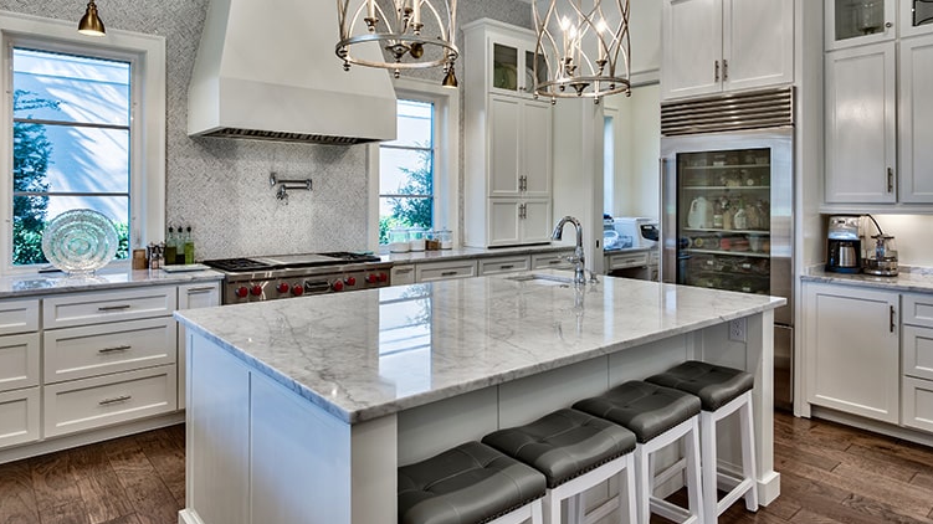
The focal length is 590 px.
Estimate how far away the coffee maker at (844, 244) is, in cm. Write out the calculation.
Edges: (844, 215), (844, 273)
Real size: about 36.8 cm
Apparent size = 273 - 215 = 58 px
Depth = focal length * real size / apparent size = 590 * 36.8 / 58 = 374.3 cm
